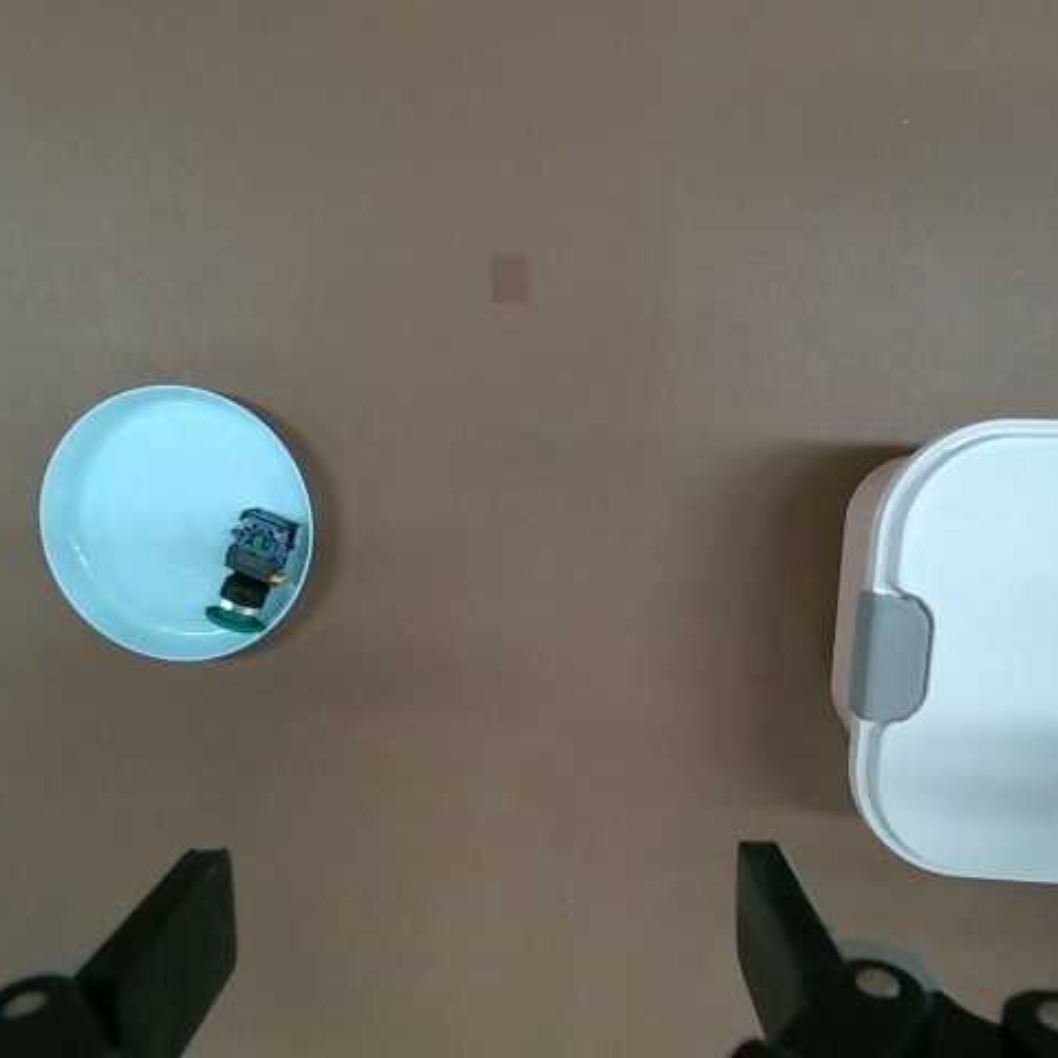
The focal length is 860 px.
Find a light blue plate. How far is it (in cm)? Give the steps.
Location: (153, 474)
Edges: (176, 386), (176, 660)
Apparent size = 660 - 386 = 274 px
Actual size ~ 18.4 cm
Depth = focal length * actual size / apparent size = 860 * 18.4 / 274 = 57.8 cm
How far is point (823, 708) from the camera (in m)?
0.588
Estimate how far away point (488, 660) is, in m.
0.591
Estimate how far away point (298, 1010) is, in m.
0.634
